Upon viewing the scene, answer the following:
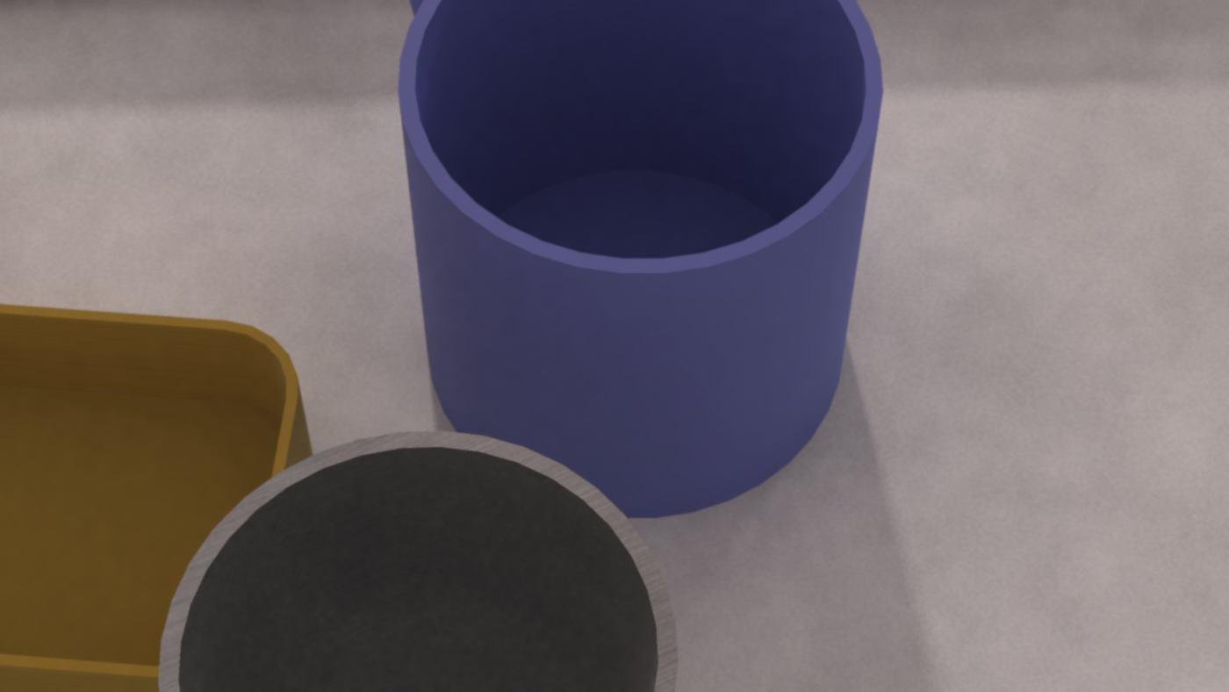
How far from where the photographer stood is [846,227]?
1.422ft

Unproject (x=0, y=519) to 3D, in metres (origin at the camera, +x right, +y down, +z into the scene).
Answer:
(-0.120, 0.034, 0.475)

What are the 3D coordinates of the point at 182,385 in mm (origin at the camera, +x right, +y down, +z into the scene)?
(-87, 8, 487)

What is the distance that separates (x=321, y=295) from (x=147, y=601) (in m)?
0.079

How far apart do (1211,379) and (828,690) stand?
0.108m

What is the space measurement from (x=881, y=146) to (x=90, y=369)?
0.176m

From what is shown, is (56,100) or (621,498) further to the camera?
(56,100)

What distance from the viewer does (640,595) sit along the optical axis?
0.375 meters

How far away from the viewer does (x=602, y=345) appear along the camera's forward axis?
0.428 m

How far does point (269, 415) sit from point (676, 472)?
0.279 feet

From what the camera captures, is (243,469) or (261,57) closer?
(243,469)

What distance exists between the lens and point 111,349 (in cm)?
47.7

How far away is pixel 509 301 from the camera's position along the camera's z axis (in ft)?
1.403

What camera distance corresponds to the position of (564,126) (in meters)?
0.504

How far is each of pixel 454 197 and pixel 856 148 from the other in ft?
0.232

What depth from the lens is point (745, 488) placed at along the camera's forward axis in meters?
0.481

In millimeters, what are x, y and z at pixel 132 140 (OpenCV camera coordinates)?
(-106, -45, 531)

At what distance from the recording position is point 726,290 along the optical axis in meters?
0.418

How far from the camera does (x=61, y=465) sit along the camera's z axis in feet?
1.581

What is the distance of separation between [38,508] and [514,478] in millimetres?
133
